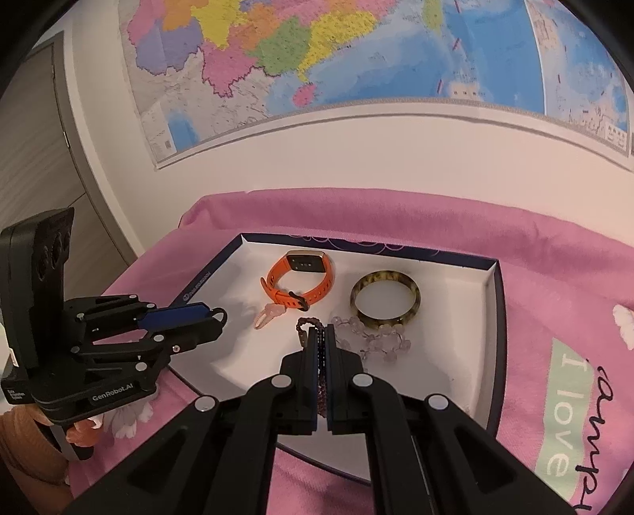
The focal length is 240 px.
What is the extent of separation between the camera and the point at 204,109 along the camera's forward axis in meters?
0.321

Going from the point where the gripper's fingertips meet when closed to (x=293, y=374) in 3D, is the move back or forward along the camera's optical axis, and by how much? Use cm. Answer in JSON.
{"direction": "back", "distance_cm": 4.4}

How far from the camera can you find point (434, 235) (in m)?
0.260

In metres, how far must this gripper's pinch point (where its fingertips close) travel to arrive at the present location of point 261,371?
0.086

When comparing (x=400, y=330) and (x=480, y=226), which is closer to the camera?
(x=400, y=330)

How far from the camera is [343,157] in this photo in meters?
0.284

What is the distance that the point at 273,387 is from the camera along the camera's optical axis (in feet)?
0.239

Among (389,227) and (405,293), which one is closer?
(405,293)

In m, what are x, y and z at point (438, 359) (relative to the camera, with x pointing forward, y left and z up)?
(0.157, -0.089, -0.063)

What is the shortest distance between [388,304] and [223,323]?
0.138m

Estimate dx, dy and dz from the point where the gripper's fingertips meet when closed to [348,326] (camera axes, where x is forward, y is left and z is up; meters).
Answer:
(0.063, -0.023, -0.005)

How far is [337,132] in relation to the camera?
264 millimetres

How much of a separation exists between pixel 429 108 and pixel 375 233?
0.170 m

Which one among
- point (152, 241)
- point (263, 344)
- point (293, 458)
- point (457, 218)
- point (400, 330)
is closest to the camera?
point (293, 458)

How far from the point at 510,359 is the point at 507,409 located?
4.1 centimetres

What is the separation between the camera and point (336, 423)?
0.211ft

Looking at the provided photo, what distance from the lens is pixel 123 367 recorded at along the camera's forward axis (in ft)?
0.301

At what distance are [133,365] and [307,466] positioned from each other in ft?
0.402

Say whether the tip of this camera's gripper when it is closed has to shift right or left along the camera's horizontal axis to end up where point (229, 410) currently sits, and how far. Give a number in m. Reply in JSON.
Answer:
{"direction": "left", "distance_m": 0.031}

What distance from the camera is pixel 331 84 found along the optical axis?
0.720ft

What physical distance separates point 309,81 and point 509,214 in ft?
0.919

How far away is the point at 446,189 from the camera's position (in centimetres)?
24.3

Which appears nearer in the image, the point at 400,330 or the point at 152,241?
the point at 400,330

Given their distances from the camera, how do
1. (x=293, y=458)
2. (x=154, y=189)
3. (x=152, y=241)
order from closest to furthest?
(x=293, y=458) < (x=154, y=189) < (x=152, y=241)

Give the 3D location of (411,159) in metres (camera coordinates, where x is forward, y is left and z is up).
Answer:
(0.243, -0.107, 0.131)

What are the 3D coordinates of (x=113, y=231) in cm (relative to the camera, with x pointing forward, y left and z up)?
(95.0, 110.2, 23.0)

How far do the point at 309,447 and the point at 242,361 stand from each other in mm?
97
